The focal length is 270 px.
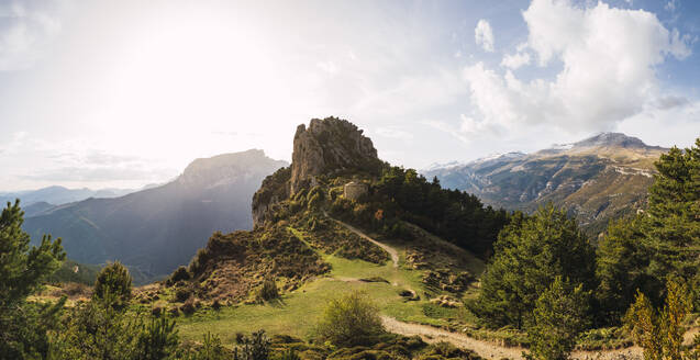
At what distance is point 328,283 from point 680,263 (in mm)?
38004

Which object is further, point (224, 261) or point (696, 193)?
point (224, 261)

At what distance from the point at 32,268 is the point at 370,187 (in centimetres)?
5897

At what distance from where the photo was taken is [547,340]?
13.3 meters

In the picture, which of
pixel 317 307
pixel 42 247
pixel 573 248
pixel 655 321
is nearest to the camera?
pixel 655 321

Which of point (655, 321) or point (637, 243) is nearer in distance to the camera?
point (655, 321)

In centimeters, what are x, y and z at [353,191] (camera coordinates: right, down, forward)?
(78, 272, 6456)

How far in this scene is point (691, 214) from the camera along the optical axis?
1094 inches

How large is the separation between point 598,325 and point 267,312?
32.4 m

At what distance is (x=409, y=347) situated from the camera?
2219 centimetres

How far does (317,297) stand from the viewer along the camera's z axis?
3459 centimetres

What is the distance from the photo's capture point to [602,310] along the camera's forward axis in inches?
1009

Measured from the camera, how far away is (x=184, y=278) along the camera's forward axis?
43969 millimetres

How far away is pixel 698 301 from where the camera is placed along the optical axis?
72.0ft

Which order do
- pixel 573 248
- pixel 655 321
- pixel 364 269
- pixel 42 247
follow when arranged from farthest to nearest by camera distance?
pixel 364 269
pixel 573 248
pixel 42 247
pixel 655 321

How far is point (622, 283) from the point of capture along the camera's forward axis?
28.4 meters

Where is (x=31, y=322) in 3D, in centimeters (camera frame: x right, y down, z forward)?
(-1341, 599, 1152)

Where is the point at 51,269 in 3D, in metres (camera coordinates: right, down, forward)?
(-14.65, 4.39, 13.42)

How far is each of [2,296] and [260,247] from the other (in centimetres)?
4175

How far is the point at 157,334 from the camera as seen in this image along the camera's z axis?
38.5 feet

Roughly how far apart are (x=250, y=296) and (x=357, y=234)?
2463 cm

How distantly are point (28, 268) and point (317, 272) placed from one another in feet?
113

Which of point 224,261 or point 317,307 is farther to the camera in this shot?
point 224,261
